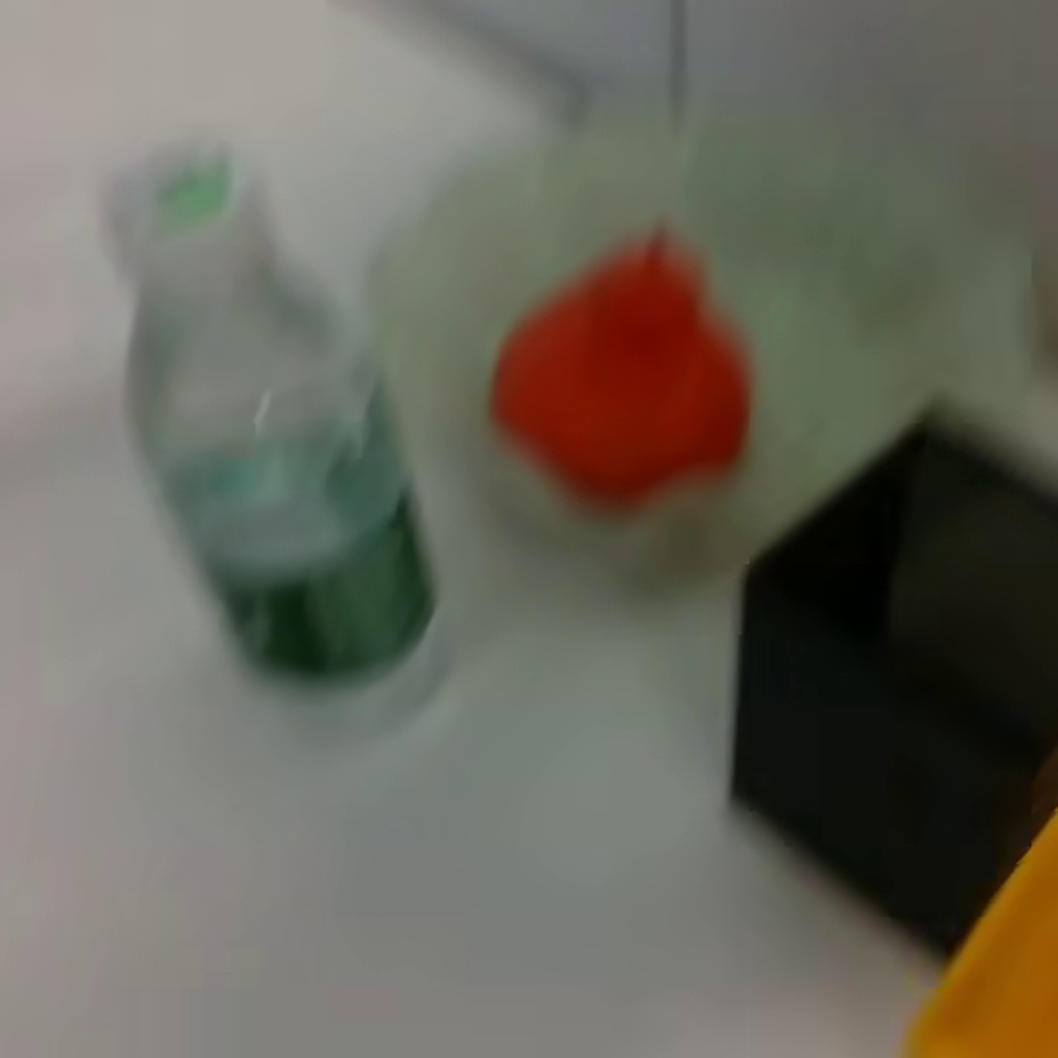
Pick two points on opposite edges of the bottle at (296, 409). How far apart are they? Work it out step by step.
Physical size ≈ 5.4 cm
Edges: (154, 475), (376, 372)
Apparent size = √((376 − 154)² + (475 − 372)²) = 245 px
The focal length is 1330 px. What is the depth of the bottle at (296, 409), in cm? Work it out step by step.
Depth = focal length × physical size ÷ apparent size = 1330 × 5.4 ÷ 245 = 29.3 cm
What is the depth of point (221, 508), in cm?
30.2
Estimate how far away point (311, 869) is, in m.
0.349
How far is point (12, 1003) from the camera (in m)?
0.329
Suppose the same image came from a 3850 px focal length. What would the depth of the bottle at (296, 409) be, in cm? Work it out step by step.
Depth = focal length × physical size ÷ apparent size = 3850 × 5.4 ÷ 245 = 84.9 cm
